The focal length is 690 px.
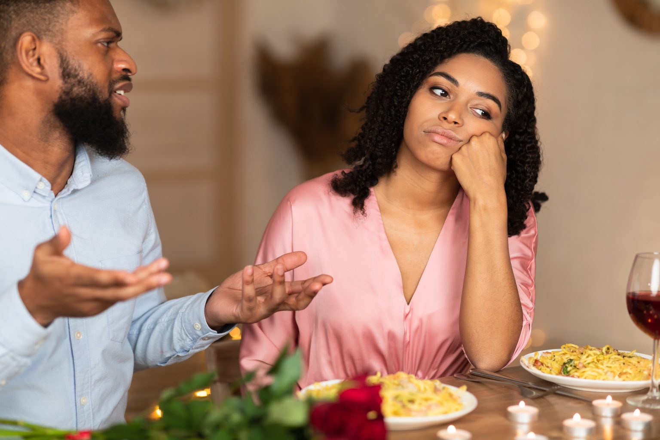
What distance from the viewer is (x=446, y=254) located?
1894 mm

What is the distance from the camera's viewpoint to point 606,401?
1219 mm

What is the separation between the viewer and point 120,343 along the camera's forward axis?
160 centimetres

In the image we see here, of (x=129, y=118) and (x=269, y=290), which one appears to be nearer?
(x=269, y=290)

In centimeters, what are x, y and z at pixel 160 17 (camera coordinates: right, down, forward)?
(-118, -142, 485)

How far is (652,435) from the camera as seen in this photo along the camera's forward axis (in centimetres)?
112

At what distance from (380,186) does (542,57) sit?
2242mm

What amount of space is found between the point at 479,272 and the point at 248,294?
59 centimetres

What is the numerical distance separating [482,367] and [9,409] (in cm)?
104

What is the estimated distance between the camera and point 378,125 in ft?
6.85

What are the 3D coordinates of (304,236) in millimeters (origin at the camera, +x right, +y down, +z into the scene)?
(-69, 47, 1903)

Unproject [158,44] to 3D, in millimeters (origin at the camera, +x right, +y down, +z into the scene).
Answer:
(-1203, -1236, 4863)

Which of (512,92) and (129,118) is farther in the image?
(129,118)

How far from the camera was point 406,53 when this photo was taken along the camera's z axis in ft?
6.82

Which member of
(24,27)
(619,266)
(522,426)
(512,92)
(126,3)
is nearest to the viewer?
(522,426)

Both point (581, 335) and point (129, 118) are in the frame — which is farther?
point (129, 118)

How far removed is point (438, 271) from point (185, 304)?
0.68 metres

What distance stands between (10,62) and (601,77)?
2.94 metres

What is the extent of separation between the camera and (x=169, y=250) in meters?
5.12

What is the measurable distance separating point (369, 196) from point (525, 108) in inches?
21.8

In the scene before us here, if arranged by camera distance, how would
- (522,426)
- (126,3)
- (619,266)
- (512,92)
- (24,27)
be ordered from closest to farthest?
(522,426) < (24,27) < (512,92) < (619,266) < (126,3)

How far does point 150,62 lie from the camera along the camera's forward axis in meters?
4.84

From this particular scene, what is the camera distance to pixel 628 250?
341 centimetres
